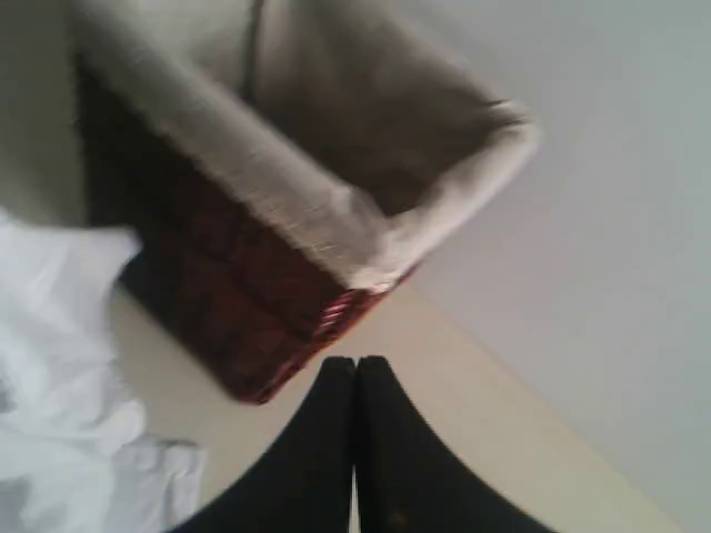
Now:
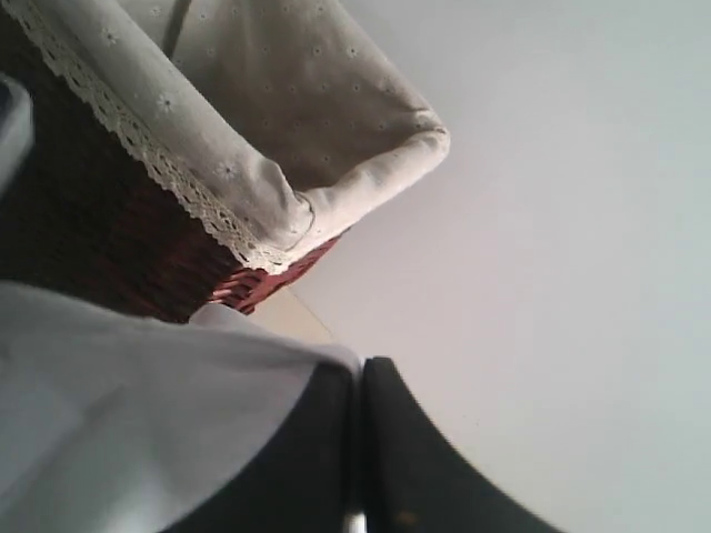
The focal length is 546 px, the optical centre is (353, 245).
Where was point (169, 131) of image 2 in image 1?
[262, 177]
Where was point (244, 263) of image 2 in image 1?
[349, 285]
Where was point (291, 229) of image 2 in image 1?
[386, 255]
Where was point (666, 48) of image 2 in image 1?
out of view
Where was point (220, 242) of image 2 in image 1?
[322, 269]
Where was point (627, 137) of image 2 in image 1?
out of view
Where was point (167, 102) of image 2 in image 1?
[255, 155]
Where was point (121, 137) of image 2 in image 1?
[222, 183]
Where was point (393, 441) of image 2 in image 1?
on the gripper
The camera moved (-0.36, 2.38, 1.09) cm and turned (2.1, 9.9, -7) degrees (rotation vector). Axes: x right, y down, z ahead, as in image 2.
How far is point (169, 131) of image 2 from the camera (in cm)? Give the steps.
Same point in image 1: (262, 177)
Lens distortion: small
With the camera's turn undone = (262, 177) rotated by (-2.1, -9.9, 7) degrees = (170, 178)
Parallax in y = 178 - 131 = 47 px
Pixels from centre = 178 - 245 = -67 px
Depth = (focal length * move down - pixels from centre * move ahead) / parallax = (546 * 2.38 - (-67) * 1.09) / 47 = (1299.48 - (-73.03)) / 47 = 1372.51 / 47 = 29.2 cm
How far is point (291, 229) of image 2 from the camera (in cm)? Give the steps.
Same point in image 1: (386, 255)
Lens distortion: small
With the camera's turn undone = (386, 255) rotated by (-2.1, -9.9, 7) degrees = (289, 273)
Parallax in y = 273 - 229 = 44 px
Pixels from centre = 273 - 245 = 28 px
Depth = (focal length * move down - pixels from centre * move ahead) / parallax = (546 * 2.38 - 28 * 1.09) / 44 = (1299.48 - 30.52) / 44 = 1268.96 / 44 = 28.8 cm
